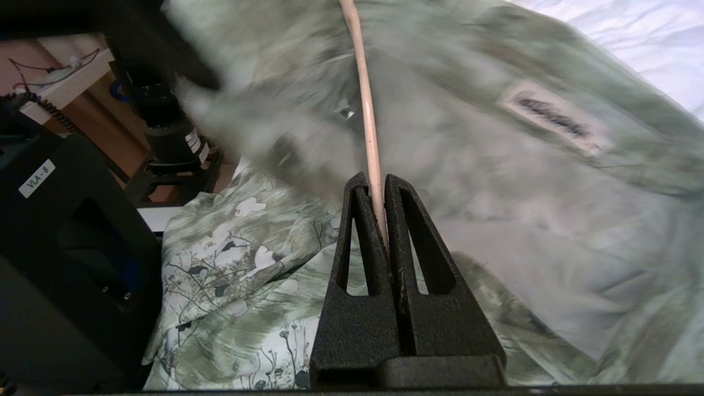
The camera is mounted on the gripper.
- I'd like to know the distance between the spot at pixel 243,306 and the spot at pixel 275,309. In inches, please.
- roughly 1.4 inches
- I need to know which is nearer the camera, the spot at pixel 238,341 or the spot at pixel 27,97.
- the spot at pixel 238,341
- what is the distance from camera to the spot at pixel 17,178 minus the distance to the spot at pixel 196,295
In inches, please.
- roughly -3.8 inches
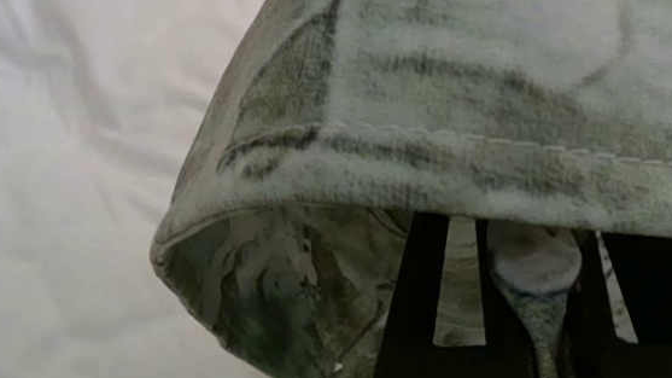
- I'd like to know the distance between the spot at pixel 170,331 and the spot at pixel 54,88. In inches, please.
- roughly 6.8 inches
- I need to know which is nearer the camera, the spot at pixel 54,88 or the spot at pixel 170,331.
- the spot at pixel 170,331
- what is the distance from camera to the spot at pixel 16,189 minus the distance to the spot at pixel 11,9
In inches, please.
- roughly -3.2 inches
